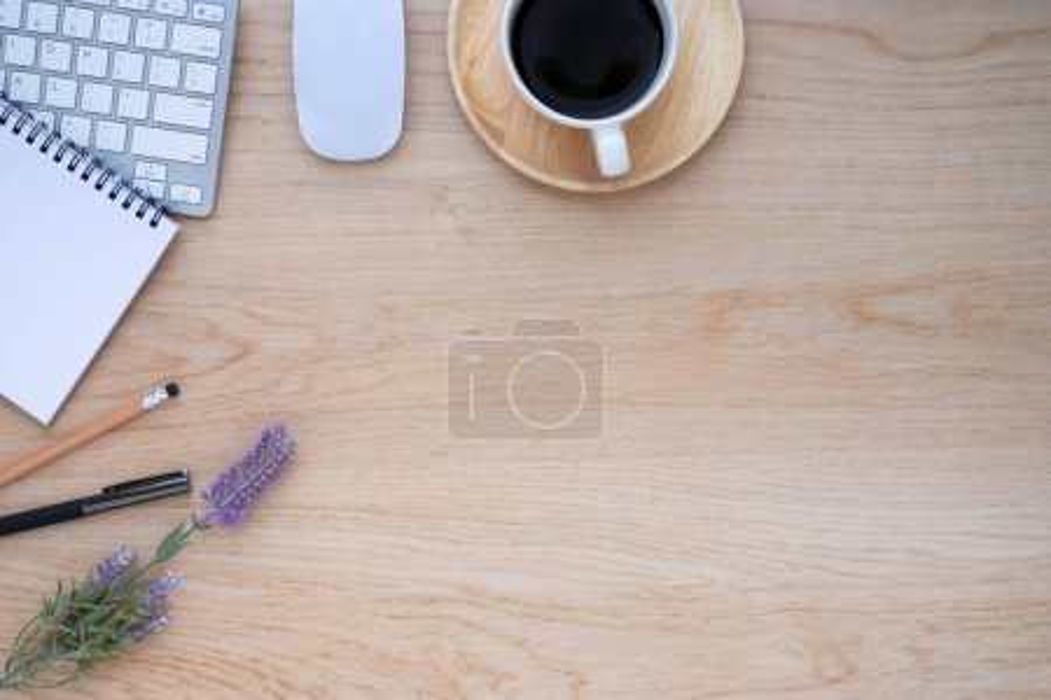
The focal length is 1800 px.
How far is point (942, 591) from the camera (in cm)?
94.3
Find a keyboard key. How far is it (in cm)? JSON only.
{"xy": [169, 145], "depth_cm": 91.9}
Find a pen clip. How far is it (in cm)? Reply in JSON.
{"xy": [150, 484], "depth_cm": 92.1}
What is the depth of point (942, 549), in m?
0.94
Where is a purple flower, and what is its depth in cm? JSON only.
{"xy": [248, 479], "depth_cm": 91.5}
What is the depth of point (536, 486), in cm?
93.6
